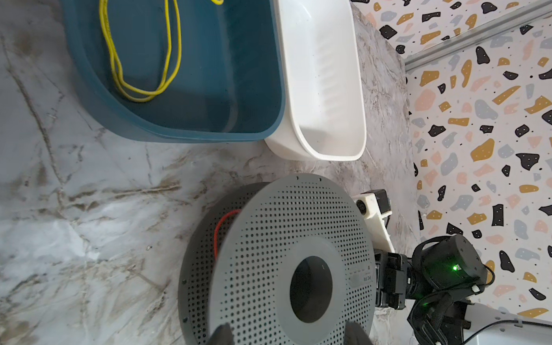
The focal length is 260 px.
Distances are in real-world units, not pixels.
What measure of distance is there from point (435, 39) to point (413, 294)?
0.660 m

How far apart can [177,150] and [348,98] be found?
260 millimetres

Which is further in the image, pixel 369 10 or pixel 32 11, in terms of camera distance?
pixel 369 10

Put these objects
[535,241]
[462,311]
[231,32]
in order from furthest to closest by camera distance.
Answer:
[535,241], [462,311], [231,32]

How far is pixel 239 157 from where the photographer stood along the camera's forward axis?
0.296 metres

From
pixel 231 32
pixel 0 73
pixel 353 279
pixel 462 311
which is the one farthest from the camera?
pixel 462 311

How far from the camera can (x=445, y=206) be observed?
0.721 meters

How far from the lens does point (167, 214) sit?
9.15 inches

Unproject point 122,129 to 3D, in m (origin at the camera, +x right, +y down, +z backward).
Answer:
(-0.106, -0.027, -0.194)

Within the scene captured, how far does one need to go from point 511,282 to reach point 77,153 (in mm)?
879

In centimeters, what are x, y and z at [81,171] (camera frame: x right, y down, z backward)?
(-13.6, 0.0, -19.6)

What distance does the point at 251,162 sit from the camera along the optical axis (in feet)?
1.005

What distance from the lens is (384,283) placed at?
1.046 ft

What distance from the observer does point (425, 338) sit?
34.4 cm

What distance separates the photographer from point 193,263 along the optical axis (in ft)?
0.739

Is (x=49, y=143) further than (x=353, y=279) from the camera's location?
No

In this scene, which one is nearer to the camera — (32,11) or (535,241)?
(32,11)

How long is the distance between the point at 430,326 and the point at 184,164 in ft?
1.205

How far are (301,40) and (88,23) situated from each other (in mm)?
276

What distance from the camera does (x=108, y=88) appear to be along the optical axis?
0.685 ft

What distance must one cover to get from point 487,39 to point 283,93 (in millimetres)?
734

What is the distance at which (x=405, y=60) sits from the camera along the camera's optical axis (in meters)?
0.795

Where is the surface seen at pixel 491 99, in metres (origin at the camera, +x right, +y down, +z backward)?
(0.562, -0.177, -0.668)
